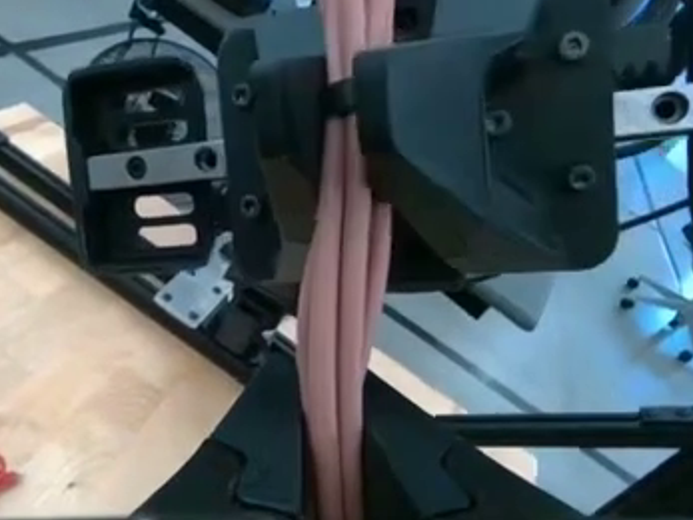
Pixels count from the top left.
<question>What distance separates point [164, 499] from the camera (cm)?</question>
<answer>The distance from the camera to point [164, 499] is 5.9 cm.</answer>
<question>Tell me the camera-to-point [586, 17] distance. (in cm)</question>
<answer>The distance between the lens and point [586, 17] is 12.7 cm.</answer>
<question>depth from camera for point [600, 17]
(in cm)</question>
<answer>The camera is separated from point [600, 17] by 12.8 cm.</answer>
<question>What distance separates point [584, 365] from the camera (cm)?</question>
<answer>Point [584, 365] sits 289.3 cm from the camera.</answer>
